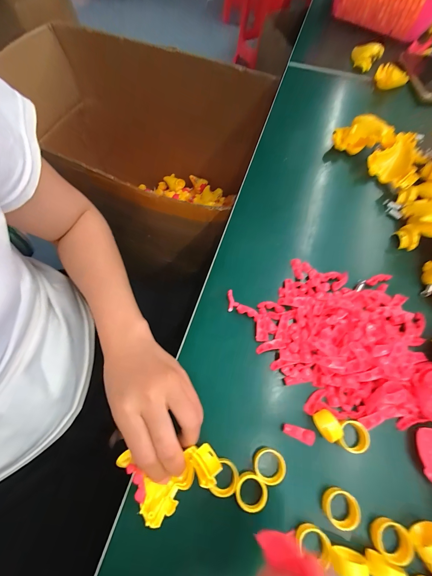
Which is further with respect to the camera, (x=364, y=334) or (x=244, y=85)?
(x=244, y=85)

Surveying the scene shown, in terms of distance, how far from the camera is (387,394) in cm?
23.4

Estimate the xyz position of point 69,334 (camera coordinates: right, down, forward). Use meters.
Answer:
(-0.192, 0.061, 0.321)

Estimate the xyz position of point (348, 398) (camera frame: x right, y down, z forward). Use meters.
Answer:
(0.129, 0.108, 0.242)

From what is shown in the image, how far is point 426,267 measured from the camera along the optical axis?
0.950 ft

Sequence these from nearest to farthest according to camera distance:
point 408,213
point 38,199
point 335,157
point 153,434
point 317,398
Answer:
point 153,434
point 317,398
point 38,199
point 408,213
point 335,157

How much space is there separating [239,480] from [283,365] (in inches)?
4.20

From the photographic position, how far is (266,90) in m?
0.526

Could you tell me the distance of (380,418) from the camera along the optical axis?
0.751ft

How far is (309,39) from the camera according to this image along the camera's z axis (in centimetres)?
54.7

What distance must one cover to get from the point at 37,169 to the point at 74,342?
0.205 m

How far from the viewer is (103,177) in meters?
0.403

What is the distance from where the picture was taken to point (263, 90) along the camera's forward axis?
52.4 centimetres

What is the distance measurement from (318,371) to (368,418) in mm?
57

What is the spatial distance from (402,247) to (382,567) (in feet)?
1.013

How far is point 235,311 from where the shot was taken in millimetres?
282

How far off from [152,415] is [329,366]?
0.169 metres

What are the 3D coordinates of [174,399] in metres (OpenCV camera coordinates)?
(-0.035, 0.093, 0.206)

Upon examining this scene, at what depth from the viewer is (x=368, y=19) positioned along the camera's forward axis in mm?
496

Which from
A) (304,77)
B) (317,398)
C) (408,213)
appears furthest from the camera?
(304,77)

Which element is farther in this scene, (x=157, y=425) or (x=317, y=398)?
(x=317, y=398)

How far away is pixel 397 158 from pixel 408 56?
32.1 centimetres

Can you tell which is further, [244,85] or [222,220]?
[244,85]
